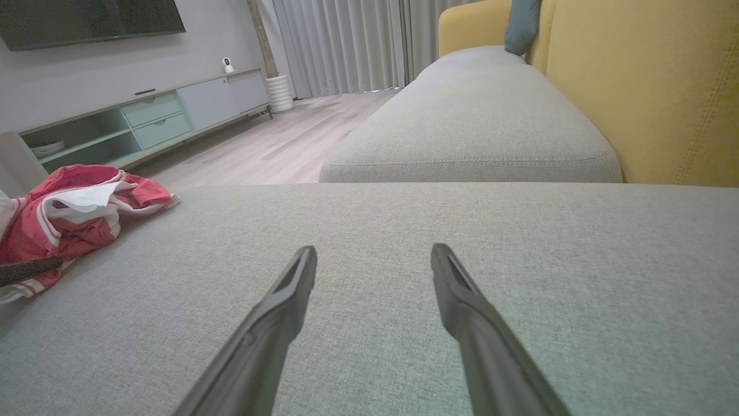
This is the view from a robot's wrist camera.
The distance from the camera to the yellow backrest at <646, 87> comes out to 413 mm.
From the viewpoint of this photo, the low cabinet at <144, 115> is 1865 mm away.
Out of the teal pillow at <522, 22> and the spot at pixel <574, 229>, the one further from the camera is the teal pillow at <522, 22>.
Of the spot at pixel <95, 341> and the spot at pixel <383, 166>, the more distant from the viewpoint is the spot at pixel <383, 166>.
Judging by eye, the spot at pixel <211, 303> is 222 mm from the camera.
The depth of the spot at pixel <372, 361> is 158 mm.
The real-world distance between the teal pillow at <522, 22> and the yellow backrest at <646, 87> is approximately 1287 mm.
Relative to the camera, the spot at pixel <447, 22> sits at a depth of 2276 mm.
